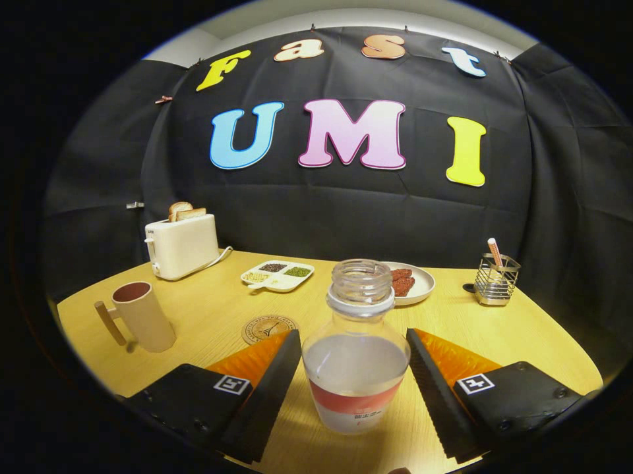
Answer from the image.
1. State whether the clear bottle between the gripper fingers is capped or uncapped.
Uncapped and upright
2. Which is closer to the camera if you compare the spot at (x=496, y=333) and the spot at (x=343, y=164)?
The spot at (x=496, y=333)
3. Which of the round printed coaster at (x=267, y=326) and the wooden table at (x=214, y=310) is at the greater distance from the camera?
The wooden table
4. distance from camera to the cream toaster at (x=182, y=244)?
490 mm
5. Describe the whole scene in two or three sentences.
A light wooden table stands in front of a black cloth backdrop decorated with colourful letters spelling "Fast UMI". On the table are a toaster with bread, a mug, a divided dish, a round coaster, a plate of reddish food and a wire holder. In the foreground, two gripper fingers are on either side of a clear bottle.
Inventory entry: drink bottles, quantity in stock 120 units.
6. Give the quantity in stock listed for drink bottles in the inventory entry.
120 units
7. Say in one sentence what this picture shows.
A gripper with orange and black fingers is at a clear bottle over a wooden table set with a toaster, a mug and food dishes.
